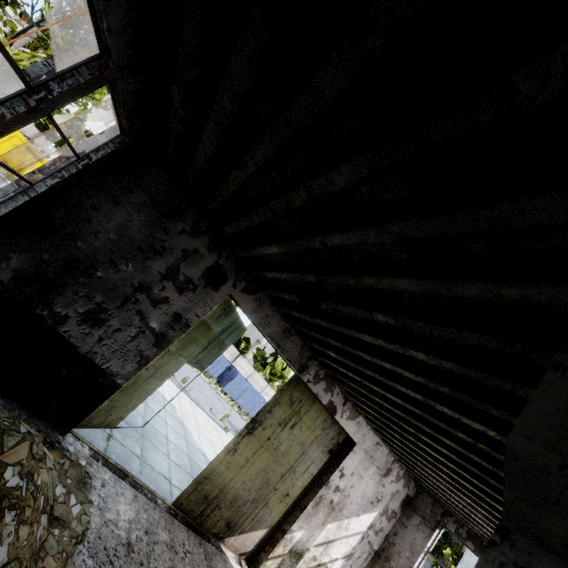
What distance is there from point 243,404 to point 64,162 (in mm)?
27047

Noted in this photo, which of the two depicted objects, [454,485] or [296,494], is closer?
[454,485]

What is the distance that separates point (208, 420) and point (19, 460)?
12729 mm

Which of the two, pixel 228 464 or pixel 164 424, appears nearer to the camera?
pixel 228 464

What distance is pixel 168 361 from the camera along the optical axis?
6418 millimetres

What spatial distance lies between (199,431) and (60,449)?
26.6 feet

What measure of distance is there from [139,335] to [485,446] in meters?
5.65

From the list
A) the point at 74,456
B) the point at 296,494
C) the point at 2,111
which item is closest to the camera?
the point at 2,111

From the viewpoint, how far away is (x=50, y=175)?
4.38 meters

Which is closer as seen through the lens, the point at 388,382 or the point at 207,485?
the point at 388,382

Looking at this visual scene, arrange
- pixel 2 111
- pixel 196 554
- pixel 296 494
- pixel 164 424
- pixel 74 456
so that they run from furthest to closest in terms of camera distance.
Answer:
pixel 164 424
pixel 296 494
pixel 196 554
pixel 74 456
pixel 2 111

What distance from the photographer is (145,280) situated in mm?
5441

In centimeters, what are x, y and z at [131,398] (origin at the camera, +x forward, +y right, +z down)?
(627, -336, 252)

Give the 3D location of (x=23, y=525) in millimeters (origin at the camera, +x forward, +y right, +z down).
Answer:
(3006, -2757, 2560)

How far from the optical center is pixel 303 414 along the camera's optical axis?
7422mm

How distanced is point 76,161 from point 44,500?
4.77 meters

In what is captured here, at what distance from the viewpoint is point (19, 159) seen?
19625mm

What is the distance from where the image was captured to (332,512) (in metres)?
7.63

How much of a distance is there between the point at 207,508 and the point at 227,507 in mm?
486

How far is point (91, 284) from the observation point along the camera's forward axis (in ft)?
16.7

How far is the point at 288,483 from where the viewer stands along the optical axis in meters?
7.36

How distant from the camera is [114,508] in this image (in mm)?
4754

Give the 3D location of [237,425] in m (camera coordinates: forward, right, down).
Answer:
(20.56, -3.37, 10.25)
